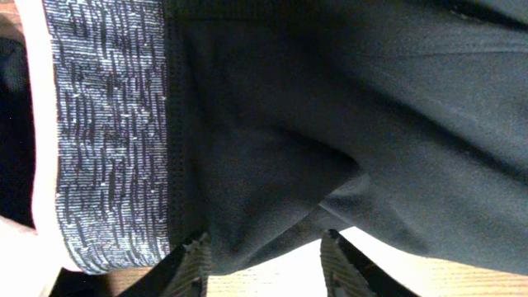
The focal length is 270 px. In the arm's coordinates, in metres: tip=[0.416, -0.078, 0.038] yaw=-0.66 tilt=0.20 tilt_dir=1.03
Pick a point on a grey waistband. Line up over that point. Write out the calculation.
Grey waistband: at (108, 140)
Spot straight below the gripper: (264, 226)
Gap right in the picture ≈ -0.056 m
Gap up in the picture ≈ 0.035 m
Picture right, in the arm's axes = (cos(yaw), sin(yaw)) = (cos(-0.66), sin(-0.66)) = (0.790, -0.613)
Picture up, in the arm's axes = (-sin(yaw), cos(yaw)) = (0.613, 0.790)
Move = gap right × picture right + gap up × picture up = -0.056 × (0.790, -0.613) + 0.035 × (0.613, 0.790) = (-0.023, 0.062) m
Goal = tip + move = (0.416, -0.078) + (-0.023, 0.062) = (0.393, -0.016) m
Distance to move = √((-0.023)² + 0.062²) = 0.066 m
Lined up to begin with (within 0.02 m)? 0.066 ≥ 0.02, so no
